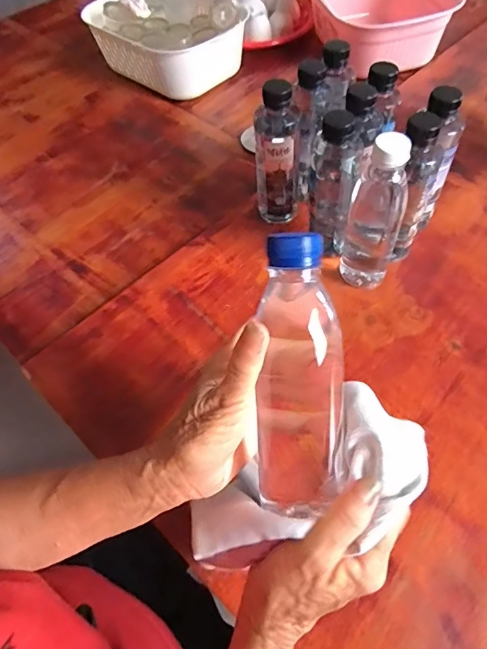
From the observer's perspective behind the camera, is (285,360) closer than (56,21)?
Yes

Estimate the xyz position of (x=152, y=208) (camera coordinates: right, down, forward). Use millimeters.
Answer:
(-132, -171, 647)

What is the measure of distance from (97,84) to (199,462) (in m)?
0.852

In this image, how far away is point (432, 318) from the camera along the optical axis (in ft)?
1.619

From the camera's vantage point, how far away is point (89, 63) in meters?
0.898

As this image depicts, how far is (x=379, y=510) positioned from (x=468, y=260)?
388 millimetres

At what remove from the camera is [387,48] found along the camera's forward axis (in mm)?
724

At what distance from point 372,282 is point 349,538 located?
0.330m

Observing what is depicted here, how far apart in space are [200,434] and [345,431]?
10.6 centimetres

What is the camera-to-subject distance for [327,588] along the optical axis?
0.257 m

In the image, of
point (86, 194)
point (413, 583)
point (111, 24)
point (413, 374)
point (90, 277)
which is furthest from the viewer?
point (111, 24)

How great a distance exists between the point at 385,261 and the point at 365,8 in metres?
0.703

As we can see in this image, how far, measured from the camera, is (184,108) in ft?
2.597

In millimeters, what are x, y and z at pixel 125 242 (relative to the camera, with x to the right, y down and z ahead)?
(-163, -115, 616)

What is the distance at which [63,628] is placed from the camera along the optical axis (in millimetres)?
299

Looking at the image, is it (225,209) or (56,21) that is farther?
(56,21)

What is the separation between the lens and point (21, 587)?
0.286 meters

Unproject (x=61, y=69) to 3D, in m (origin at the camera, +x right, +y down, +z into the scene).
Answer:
(-0.374, -0.526, 0.907)

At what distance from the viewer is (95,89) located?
85.1 cm

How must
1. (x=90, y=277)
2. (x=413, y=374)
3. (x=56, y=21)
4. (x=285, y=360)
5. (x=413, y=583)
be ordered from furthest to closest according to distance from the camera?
(x=56, y=21) → (x=90, y=277) → (x=413, y=374) → (x=413, y=583) → (x=285, y=360)

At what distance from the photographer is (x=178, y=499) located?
281 mm

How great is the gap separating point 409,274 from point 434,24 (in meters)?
0.505
